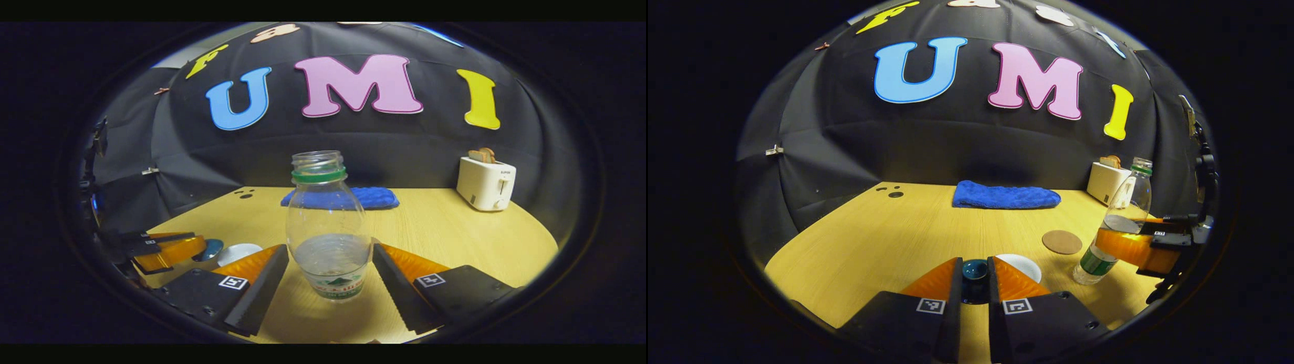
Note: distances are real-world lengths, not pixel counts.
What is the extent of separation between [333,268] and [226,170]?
664 millimetres

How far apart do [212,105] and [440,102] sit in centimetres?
79.7

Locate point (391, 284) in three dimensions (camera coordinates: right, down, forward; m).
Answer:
(0.048, 0.081, 0.090)

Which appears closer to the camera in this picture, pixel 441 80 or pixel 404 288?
pixel 404 288

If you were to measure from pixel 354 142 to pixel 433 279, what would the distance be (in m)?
0.509

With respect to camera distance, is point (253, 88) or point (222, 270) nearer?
point (222, 270)

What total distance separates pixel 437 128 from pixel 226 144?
30.03 inches

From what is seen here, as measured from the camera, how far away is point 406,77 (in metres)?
0.365

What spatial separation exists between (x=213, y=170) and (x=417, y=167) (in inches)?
31.80

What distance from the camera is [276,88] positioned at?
46.6cm

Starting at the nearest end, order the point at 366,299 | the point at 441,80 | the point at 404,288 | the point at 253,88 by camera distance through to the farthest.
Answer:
the point at 404,288 < the point at 366,299 < the point at 441,80 < the point at 253,88

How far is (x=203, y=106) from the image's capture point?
456mm

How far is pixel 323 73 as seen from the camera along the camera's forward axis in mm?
413

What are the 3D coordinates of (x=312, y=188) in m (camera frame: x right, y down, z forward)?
(-0.007, 0.005, 0.115)

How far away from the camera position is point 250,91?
18.35 inches

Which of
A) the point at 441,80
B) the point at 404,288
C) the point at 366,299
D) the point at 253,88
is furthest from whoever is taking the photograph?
the point at 253,88

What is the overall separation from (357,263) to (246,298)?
0.316ft

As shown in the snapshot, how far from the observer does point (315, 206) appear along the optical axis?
0.376 feet

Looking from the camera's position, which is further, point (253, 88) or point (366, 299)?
point (253, 88)

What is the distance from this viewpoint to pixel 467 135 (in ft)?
1.324

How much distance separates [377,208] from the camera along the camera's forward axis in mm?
456

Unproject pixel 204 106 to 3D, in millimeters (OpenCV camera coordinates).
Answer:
(-452, -330, 458)

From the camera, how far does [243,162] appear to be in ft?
2.043
